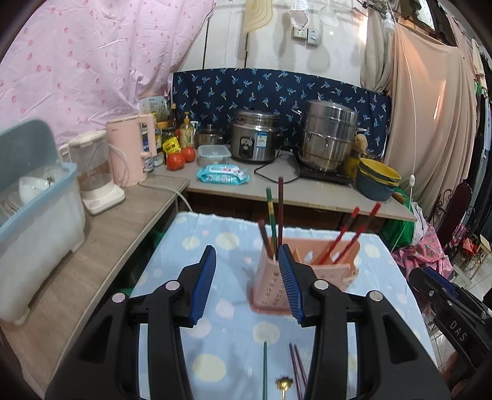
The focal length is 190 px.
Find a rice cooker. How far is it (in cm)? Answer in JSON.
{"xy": [255, 130], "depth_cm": 84.6}
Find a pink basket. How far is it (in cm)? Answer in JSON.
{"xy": [267, 293], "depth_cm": 28.7}
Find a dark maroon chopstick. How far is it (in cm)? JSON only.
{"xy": [291, 349], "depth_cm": 24.4}
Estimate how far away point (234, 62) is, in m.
1.001
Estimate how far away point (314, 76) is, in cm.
89.8
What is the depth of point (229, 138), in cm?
114.8
